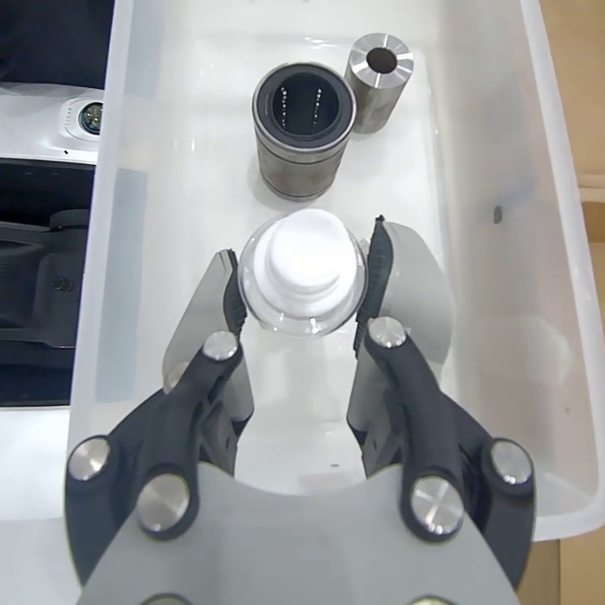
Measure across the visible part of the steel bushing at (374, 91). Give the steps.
Actual size ~ 6.1 cm
Edge pixels: (365, 134), (387, 33)
Size in pixels = sqrt((387 - 365)**2 + (134 - 33)**2) = 103 px
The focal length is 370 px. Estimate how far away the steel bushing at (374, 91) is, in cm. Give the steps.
Depth = focal length * actual size / size in pixels = 370 * 6.1 / 103 = 21.9 cm
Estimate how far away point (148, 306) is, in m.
0.217
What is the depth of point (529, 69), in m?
0.163
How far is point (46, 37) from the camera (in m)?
0.467
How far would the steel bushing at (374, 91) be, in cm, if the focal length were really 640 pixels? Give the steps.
Depth = focal length * actual size / size in pixels = 640 * 6.1 / 103 = 37.9 cm
